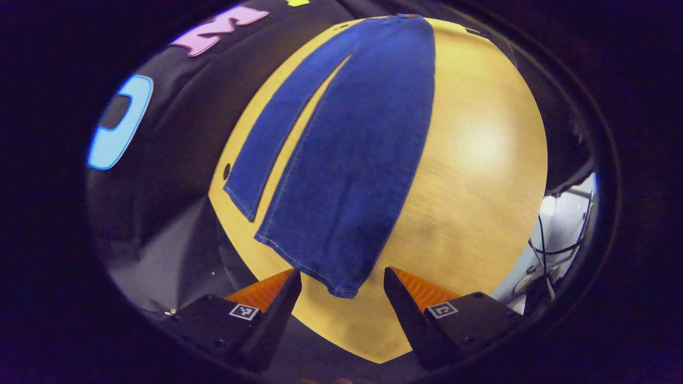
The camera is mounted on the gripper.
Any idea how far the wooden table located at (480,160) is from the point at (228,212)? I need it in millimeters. 557
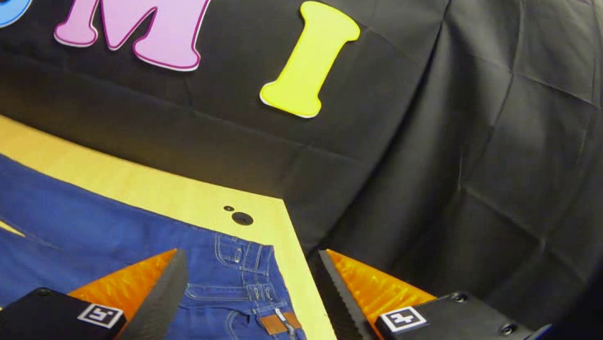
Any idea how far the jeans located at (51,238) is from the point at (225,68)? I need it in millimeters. 534
